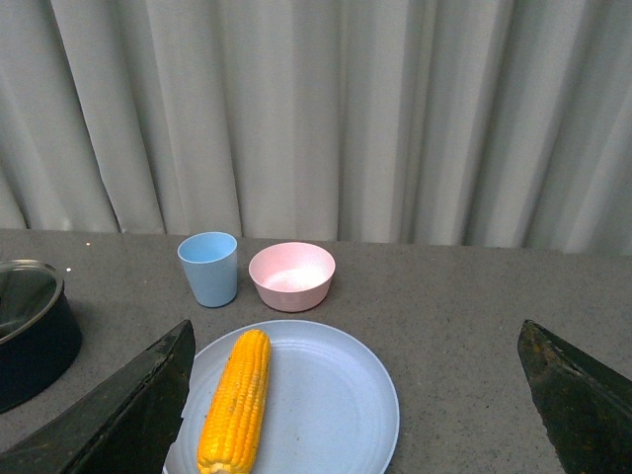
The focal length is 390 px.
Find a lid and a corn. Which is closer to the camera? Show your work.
Lid: pixel (32, 285), depth ≈ 48.8 cm
Corn: pixel (229, 438), depth ≈ 32.1 cm
Compare the depths: 32.1 < 48.8
Closer to the camera: corn
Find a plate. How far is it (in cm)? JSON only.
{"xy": [332, 407], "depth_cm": 40.0}
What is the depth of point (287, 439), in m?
0.368
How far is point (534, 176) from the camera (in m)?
0.625
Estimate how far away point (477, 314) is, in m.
0.528
